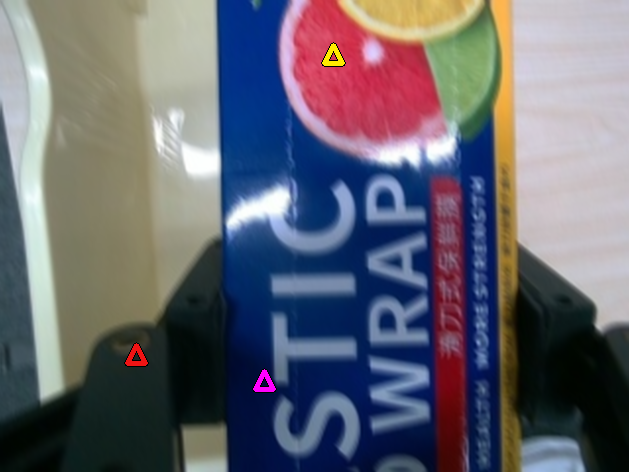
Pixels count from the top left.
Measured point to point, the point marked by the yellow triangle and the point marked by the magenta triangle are 6 cm apart.
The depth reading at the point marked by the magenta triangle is 8 cm.
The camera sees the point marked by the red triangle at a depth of 6 cm.
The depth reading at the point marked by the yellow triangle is 8 cm.
